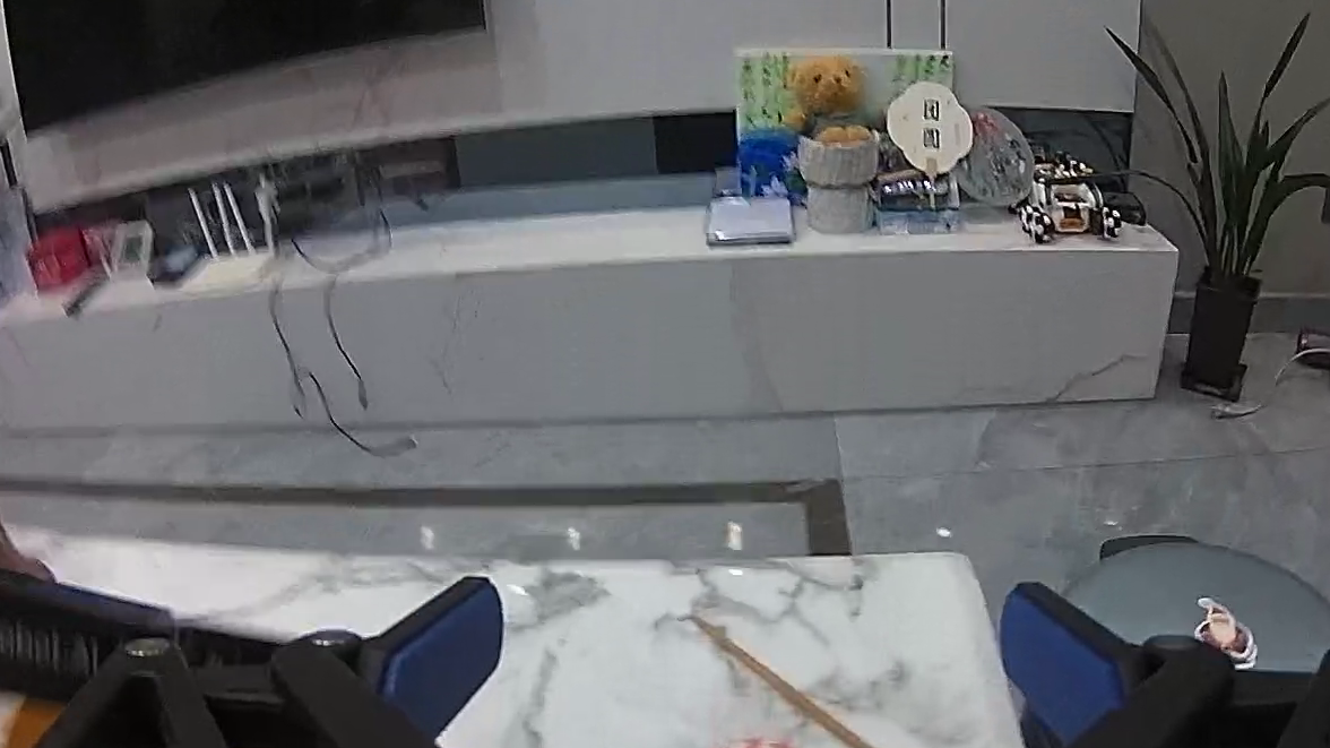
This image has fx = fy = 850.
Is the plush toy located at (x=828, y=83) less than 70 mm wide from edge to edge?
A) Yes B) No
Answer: B
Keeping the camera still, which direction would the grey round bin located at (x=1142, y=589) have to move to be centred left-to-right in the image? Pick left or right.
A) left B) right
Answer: A
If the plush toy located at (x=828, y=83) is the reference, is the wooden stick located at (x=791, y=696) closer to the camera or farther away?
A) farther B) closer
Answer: B
